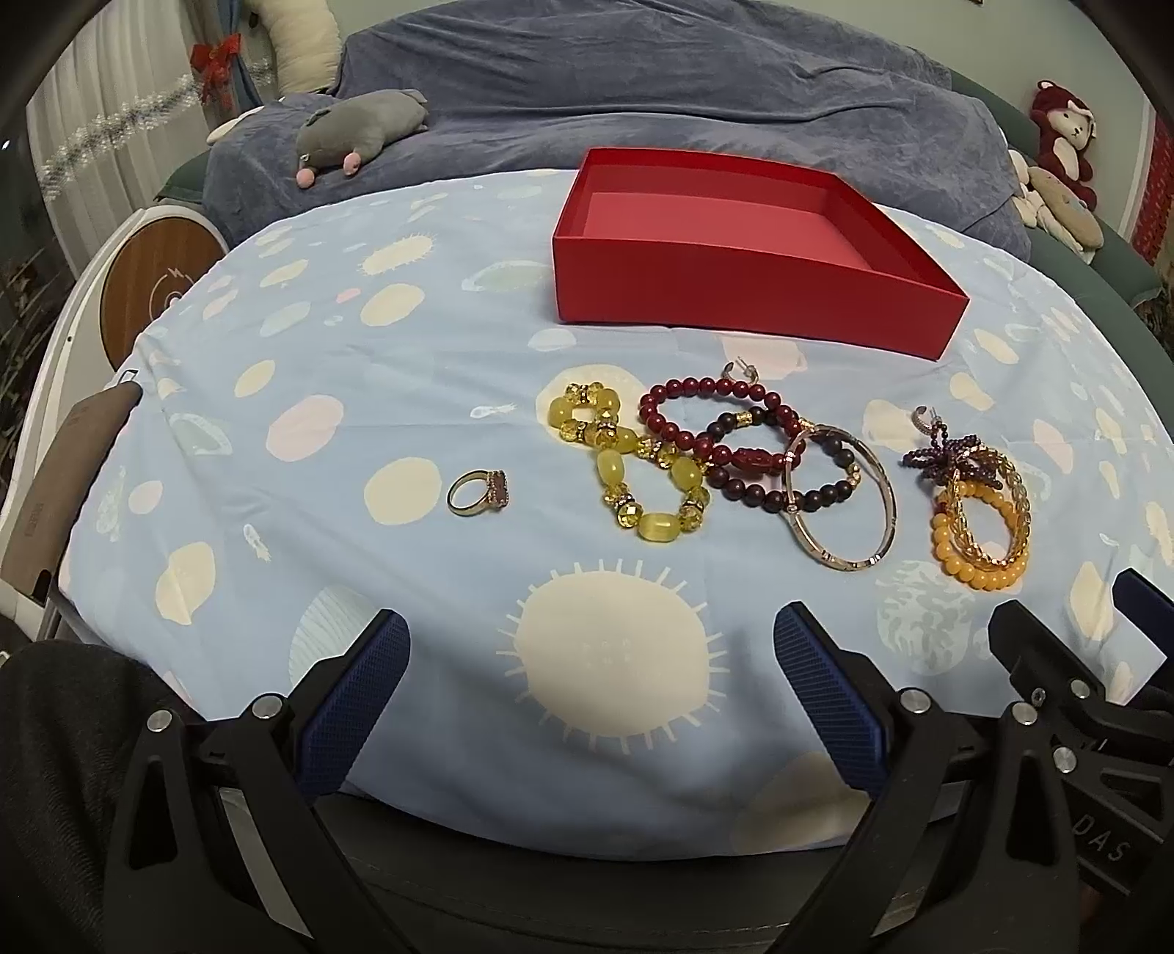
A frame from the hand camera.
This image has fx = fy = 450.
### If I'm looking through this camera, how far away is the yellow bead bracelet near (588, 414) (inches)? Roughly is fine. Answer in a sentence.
It's roughly 8 inches from the lens.

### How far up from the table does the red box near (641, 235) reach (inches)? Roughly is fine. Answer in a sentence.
It stands 2 inches high.

